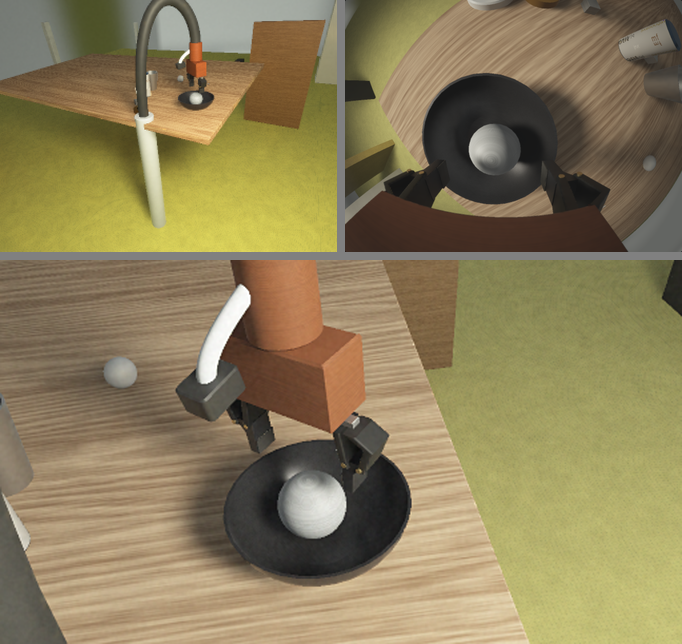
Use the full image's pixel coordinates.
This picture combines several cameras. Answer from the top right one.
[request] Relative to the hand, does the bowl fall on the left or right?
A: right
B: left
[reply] B
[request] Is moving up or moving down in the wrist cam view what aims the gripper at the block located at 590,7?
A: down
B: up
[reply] B
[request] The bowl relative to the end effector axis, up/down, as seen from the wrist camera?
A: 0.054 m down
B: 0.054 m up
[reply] B
